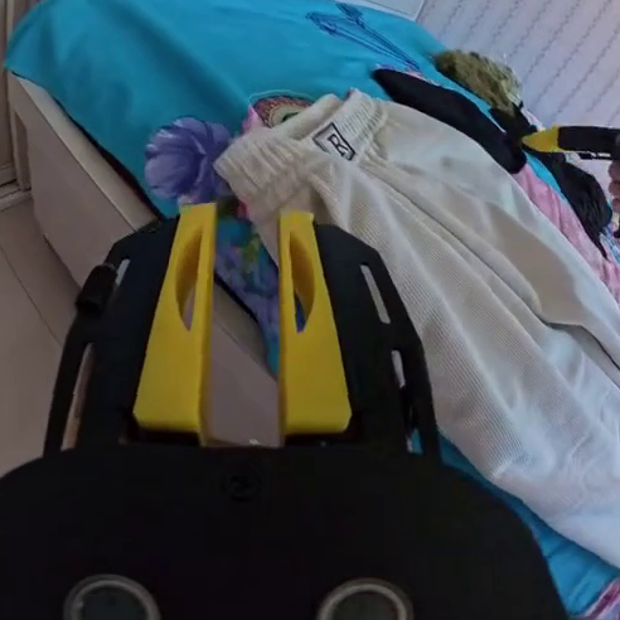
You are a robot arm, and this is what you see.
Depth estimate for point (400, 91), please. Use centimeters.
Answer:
The camera is 61.8 cm from point (400, 91).
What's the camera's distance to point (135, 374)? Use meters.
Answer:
About 0.069 m.
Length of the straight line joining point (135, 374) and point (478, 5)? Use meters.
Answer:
About 2.315 m apart.
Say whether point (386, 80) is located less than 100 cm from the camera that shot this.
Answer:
Yep.
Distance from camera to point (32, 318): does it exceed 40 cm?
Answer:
Yep.
